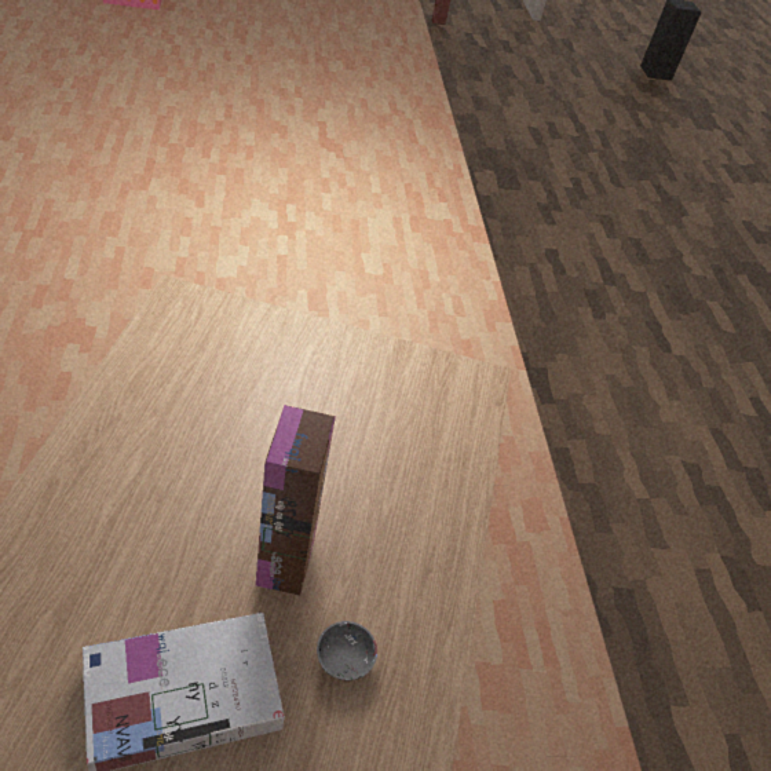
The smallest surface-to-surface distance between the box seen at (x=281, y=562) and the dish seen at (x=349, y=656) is 43 millimeters.
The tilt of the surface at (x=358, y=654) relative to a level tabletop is 1 deg.
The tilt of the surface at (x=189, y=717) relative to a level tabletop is 0 deg.
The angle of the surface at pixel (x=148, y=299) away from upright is 86 deg.
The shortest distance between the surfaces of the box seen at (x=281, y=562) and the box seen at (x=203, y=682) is 36 millimeters.
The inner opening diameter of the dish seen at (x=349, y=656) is 48 millimeters.
